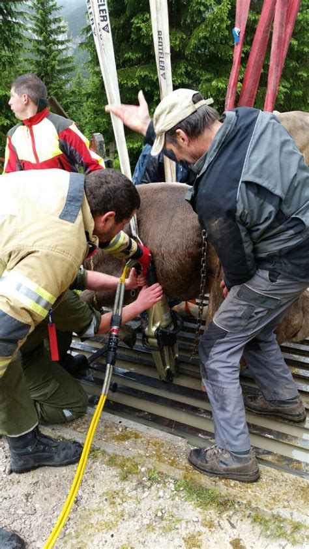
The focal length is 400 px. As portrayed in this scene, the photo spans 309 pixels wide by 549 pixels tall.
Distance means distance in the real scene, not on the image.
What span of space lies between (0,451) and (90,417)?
0.61 m

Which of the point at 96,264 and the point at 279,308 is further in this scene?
the point at 96,264

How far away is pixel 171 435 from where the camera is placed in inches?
103

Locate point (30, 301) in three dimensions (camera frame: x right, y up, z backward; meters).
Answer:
(-0.52, -0.11, -1.67)

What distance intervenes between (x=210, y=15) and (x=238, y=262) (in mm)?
11017

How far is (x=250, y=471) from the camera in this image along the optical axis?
7.28ft

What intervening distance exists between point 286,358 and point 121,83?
10084mm

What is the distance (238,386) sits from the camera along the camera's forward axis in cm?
231

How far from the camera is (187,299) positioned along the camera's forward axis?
3.22 meters

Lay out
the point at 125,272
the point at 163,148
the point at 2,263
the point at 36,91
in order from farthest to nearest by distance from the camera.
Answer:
the point at 36,91
the point at 125,272
the point at 163,148
the point at 2,263

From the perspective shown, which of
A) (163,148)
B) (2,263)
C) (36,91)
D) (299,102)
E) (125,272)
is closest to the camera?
(2,263)

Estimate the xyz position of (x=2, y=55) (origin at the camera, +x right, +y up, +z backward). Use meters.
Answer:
(-4.93, 7.13, -12.99)

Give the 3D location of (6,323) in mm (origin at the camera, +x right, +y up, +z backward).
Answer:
(-615, -205, -1663)

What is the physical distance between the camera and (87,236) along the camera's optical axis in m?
1.92

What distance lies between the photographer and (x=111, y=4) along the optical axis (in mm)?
11336

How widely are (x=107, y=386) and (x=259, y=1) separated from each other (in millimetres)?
13354

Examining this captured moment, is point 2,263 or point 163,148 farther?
point 163,148

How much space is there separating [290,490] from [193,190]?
5.52ft

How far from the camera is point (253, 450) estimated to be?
2.47 meters

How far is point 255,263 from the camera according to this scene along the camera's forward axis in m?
2.08

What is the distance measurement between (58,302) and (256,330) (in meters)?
1.12

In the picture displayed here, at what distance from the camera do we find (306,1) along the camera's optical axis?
11.1 metres

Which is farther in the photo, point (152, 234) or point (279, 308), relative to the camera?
point (152, 234)
